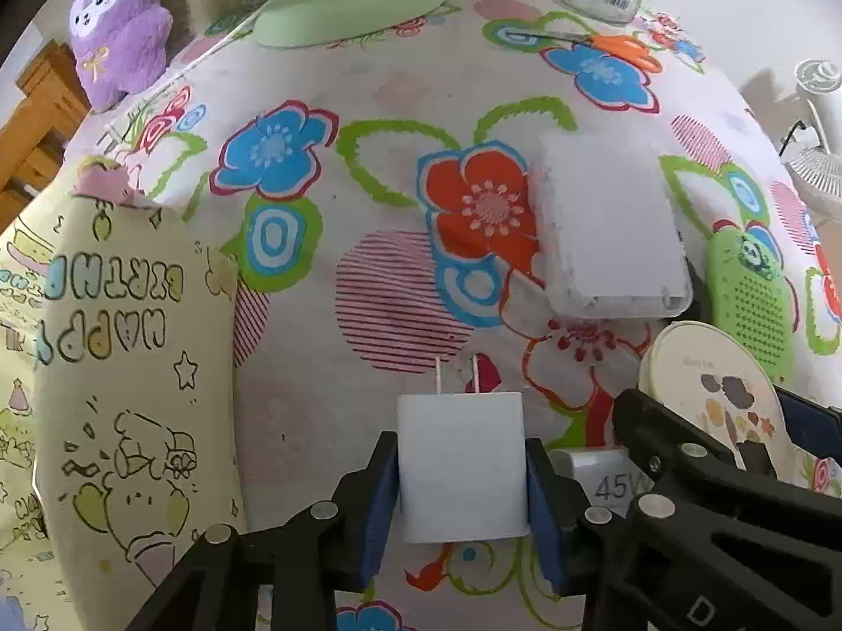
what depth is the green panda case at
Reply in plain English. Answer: Looking through the camera, the green panda case is about 14.3 cm away.
